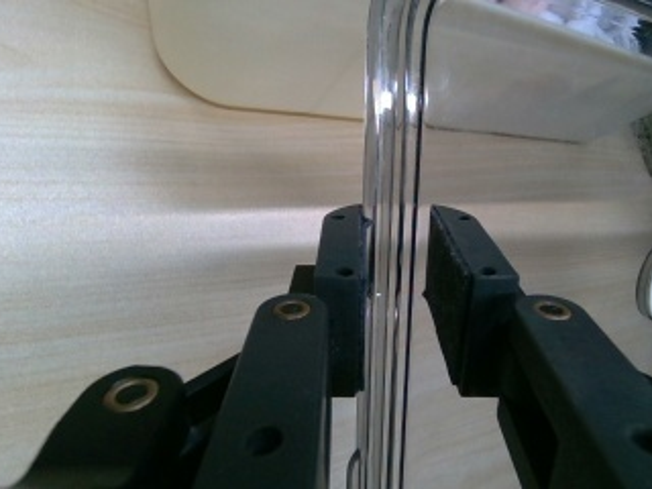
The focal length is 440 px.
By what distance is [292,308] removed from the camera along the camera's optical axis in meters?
0.08

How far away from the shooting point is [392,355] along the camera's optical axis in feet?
0.34

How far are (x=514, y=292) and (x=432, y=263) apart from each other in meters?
0.03

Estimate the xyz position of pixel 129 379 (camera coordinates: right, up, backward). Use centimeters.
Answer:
(-2.7, -1.9, -6.3)

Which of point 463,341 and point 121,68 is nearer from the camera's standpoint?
point 463,341

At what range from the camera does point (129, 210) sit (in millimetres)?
149

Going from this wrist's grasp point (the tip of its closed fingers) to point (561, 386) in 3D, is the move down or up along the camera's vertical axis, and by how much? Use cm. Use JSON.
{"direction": "down", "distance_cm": 1.7}

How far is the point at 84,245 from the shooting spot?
0.14 metres

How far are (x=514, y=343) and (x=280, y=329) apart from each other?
39 millimetres

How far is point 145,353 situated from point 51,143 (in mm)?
72

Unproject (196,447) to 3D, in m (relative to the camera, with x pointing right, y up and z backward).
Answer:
(-0.018, -0.028, -0.063)

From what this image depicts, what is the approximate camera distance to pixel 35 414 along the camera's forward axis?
122 millimetres

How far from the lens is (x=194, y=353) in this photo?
0.469ft

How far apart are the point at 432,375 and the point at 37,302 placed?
136 mm

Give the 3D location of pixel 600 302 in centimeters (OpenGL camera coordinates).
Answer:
(16.0, -3.4, -24.3)

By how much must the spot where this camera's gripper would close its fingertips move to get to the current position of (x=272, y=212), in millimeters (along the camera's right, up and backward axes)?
(-40, 14, -60)

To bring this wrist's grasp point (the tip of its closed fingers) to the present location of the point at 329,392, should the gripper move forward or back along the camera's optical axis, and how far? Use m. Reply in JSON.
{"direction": "back", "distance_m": 0.045}

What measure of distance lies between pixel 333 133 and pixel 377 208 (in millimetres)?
99

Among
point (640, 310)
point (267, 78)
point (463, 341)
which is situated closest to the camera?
point (463, 341)

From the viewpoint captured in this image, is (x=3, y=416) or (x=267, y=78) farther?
(x=267, y=78)

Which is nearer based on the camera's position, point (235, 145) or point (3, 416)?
point (3, 416)

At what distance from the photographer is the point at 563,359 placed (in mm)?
59

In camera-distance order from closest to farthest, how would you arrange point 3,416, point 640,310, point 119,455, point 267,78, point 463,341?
point 119,455
point 463,341
point 3,416
point 267,78
point 640,310

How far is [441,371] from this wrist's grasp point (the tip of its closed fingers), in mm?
87

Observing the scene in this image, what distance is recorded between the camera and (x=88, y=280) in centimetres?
13.7

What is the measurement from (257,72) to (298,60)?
0.051ft

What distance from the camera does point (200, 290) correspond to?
0.492 ft
